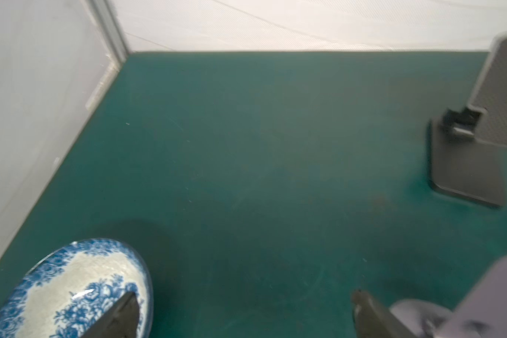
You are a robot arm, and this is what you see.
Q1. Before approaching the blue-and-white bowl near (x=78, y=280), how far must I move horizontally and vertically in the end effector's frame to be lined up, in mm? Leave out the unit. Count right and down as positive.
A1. (-148, 103)

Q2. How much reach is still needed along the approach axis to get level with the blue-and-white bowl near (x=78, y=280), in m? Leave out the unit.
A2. 0.099

